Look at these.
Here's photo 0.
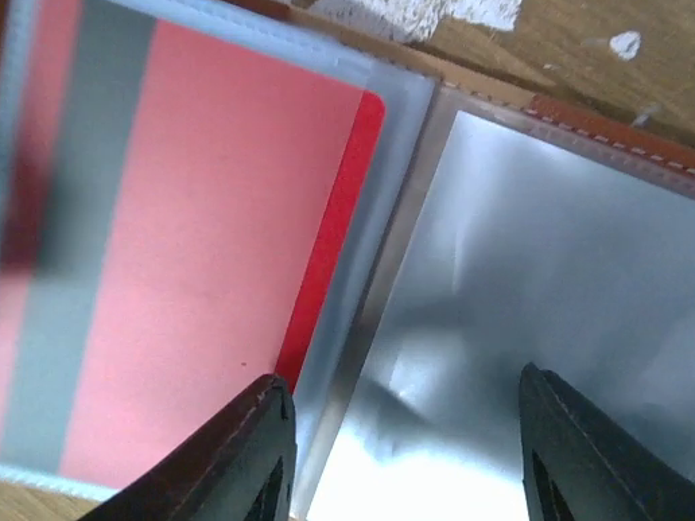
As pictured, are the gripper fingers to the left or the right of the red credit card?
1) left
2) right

2

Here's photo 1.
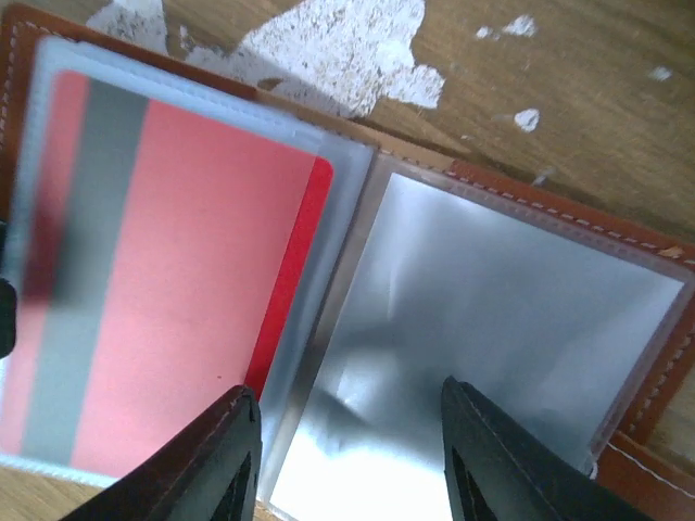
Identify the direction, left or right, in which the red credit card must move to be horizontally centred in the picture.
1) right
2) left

1

